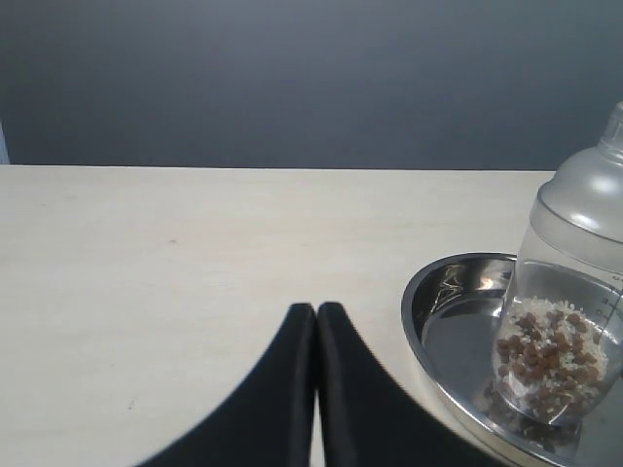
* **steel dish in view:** yes
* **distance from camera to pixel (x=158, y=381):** 353 millimetres
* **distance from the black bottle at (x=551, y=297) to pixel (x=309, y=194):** not visible
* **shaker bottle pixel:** (x=570, y=292)
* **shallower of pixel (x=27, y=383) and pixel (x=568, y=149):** pixel (x=27, y=383)
